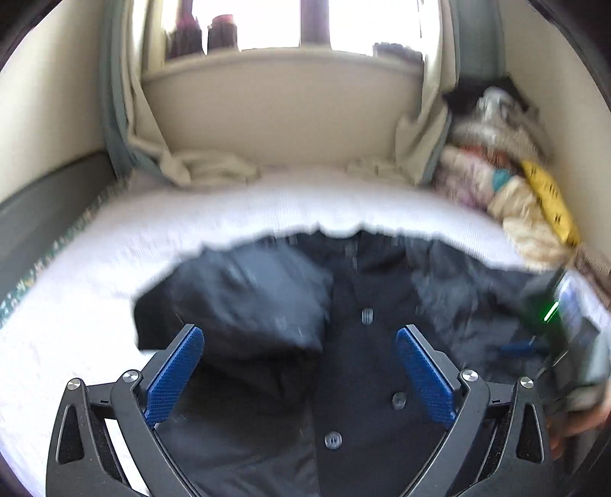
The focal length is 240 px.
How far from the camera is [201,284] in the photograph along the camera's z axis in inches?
7.26

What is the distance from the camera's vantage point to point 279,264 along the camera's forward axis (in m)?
0.24

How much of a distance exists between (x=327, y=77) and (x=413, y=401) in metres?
0.98

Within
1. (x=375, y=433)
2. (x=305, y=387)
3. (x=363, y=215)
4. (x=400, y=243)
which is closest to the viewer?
(x=375, y=433)

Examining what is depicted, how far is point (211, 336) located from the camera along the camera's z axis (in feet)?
0.53

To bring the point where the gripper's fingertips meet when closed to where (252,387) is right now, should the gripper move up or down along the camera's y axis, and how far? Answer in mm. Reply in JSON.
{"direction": "down", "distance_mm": 84}

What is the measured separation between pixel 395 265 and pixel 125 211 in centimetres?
77.0

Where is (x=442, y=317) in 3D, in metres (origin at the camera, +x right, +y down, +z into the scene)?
(0.192, 0.078, 0.266)

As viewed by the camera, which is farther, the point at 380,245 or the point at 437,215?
the point at 437,215

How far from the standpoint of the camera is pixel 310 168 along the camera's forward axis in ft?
2.94

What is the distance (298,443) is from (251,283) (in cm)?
14.4

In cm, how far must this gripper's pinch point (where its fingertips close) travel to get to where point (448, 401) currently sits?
9.1

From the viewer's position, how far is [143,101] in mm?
568

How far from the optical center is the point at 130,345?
242mm

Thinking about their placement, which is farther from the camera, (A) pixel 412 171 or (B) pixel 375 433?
(A) pixel 412 171

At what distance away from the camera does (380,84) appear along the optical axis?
0.71 m

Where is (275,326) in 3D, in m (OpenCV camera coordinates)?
(-0.017, 0.048, 0.165)

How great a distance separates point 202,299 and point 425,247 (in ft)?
1.20

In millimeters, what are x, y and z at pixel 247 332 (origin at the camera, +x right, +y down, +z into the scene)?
(-36, 51, 159)

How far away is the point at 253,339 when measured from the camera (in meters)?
0.16

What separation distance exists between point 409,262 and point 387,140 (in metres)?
0.74

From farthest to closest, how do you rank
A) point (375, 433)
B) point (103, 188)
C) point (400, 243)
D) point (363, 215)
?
point (103, 188)
point (363, 215)
point (400, 243)
point (375, 433)

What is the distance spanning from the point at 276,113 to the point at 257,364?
86.8cm

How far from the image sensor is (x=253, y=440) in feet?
0.48

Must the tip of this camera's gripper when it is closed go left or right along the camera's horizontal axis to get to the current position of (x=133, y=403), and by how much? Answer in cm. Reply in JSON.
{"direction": "left", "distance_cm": 5.1}

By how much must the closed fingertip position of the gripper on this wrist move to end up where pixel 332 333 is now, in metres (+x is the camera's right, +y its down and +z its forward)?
(0.039, 0.050, 0.127)

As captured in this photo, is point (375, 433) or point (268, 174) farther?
point (268, 174)
